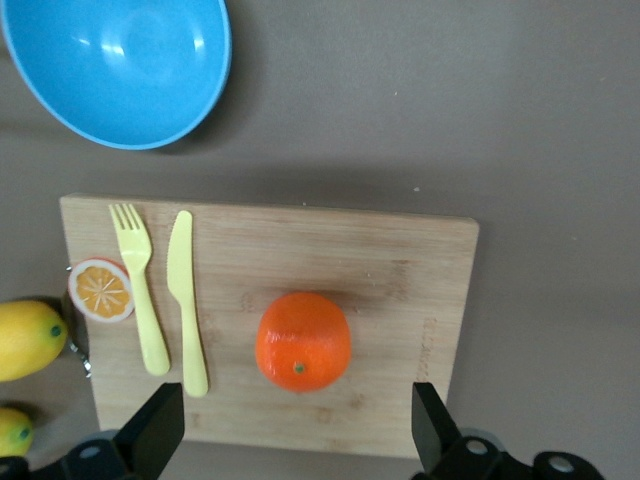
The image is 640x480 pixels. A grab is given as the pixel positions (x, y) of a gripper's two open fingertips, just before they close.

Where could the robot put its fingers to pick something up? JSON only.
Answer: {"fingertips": [[248, 329], [361, 346]]}

